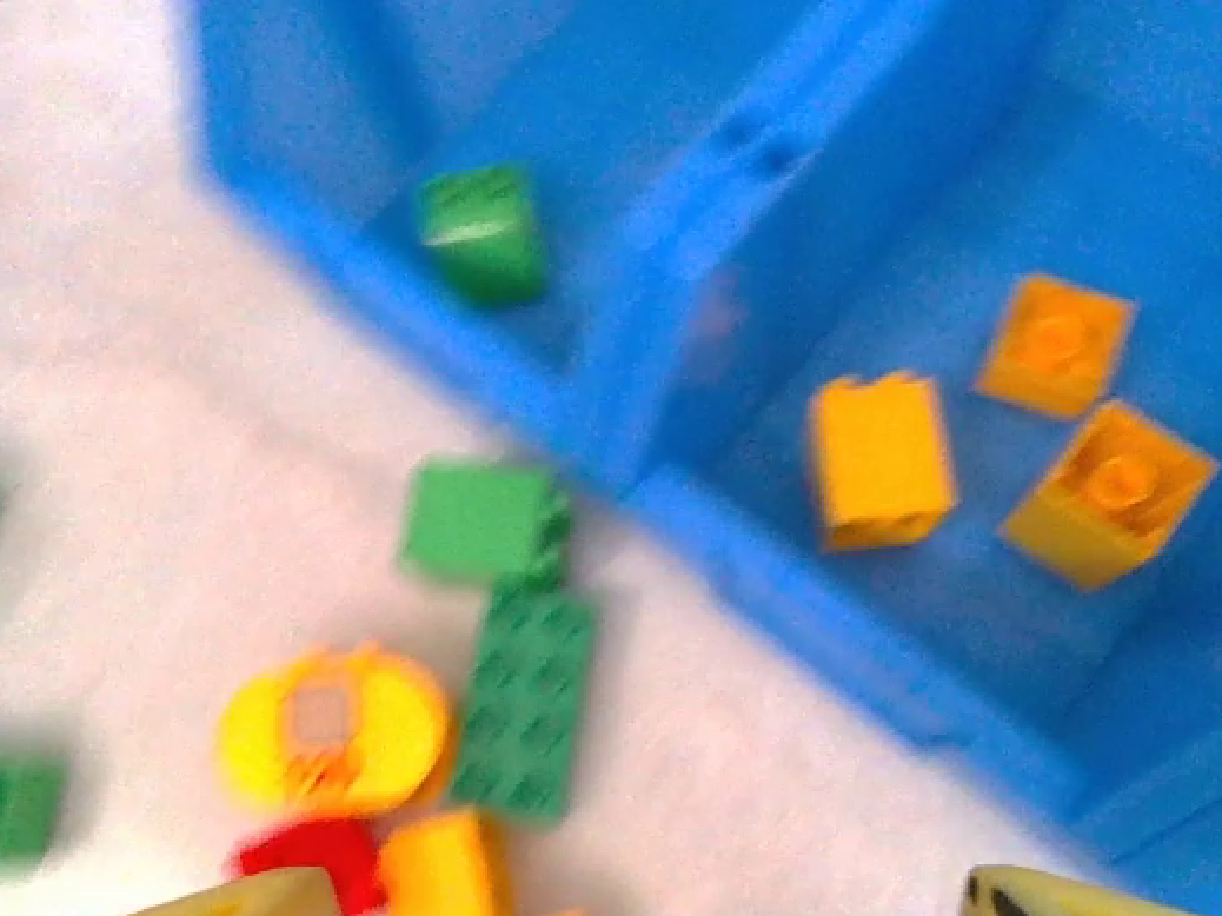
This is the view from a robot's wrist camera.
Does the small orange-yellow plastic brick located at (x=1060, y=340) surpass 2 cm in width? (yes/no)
Yes.
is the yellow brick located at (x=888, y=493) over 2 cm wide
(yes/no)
Yes.
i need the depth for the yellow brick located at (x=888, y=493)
25.1 cm.
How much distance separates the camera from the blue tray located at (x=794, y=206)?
20.4 cm.
